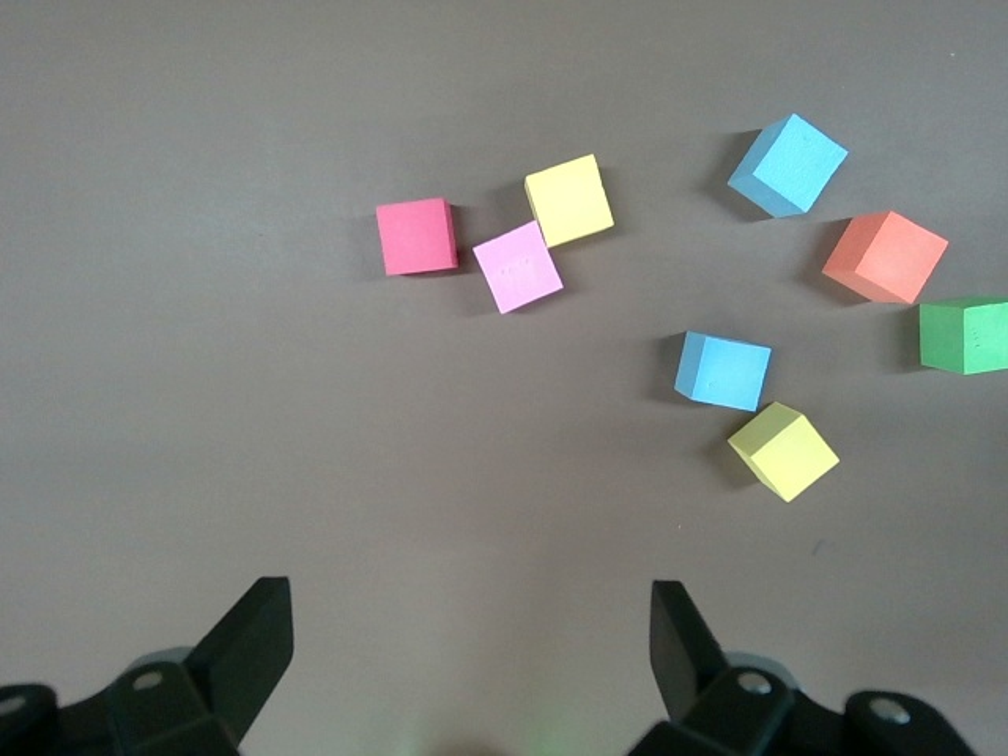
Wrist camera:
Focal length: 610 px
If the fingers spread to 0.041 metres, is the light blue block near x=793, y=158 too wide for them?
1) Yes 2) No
1
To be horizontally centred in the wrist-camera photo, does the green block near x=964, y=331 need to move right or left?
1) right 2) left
2
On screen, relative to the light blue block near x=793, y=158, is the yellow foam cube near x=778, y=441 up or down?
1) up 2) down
2
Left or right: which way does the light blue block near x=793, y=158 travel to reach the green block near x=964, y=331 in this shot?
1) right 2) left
1
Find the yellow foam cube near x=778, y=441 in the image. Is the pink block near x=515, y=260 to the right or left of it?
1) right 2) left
2
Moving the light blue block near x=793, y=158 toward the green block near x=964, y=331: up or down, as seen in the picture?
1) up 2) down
2
